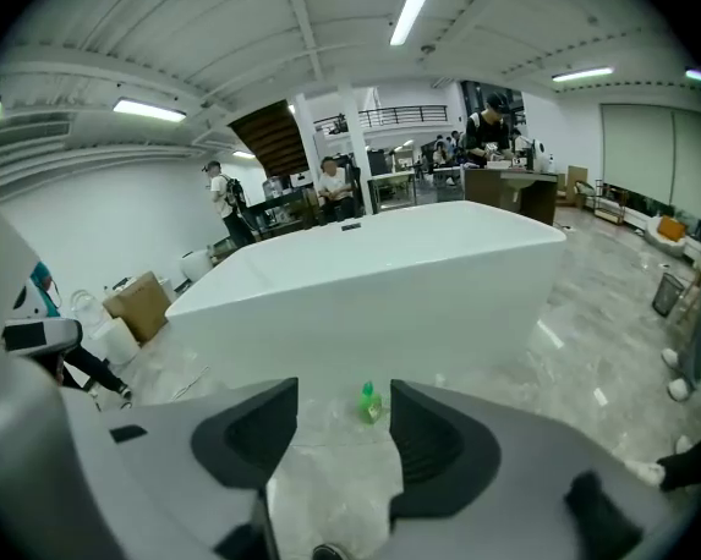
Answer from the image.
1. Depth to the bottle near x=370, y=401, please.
Somewhere near 21.4 in.
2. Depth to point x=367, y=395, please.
Somewhere near 21.2 in.
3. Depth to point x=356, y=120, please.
Somewhere near 106.7 in.
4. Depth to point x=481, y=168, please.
Somewhere near 50.6 in.
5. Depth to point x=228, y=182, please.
Somewhere near 89.1 in.
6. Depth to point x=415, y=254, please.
Somewhere near 41.9 in.
